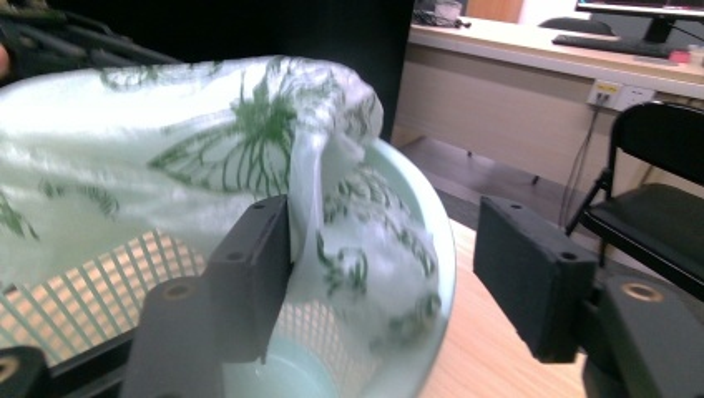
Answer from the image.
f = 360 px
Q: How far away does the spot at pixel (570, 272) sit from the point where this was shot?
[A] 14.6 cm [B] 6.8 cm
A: B
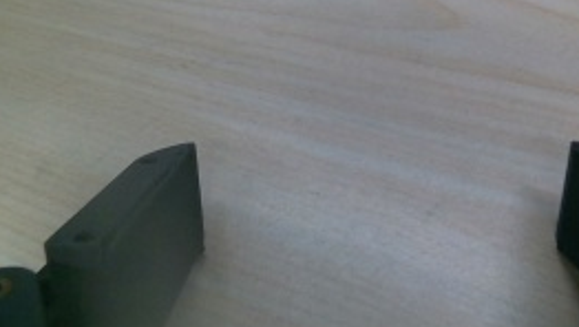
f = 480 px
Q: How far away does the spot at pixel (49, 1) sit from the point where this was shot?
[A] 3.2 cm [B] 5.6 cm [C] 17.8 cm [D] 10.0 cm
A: C
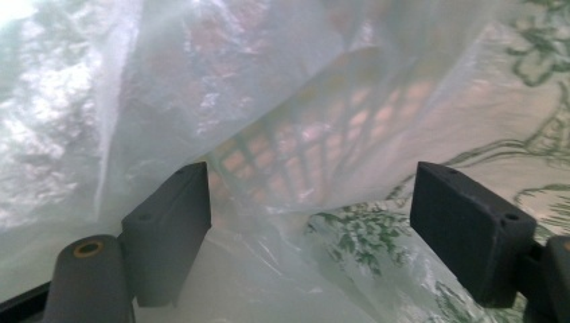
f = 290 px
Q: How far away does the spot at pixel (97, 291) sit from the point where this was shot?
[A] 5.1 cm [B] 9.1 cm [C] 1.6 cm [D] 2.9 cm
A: A
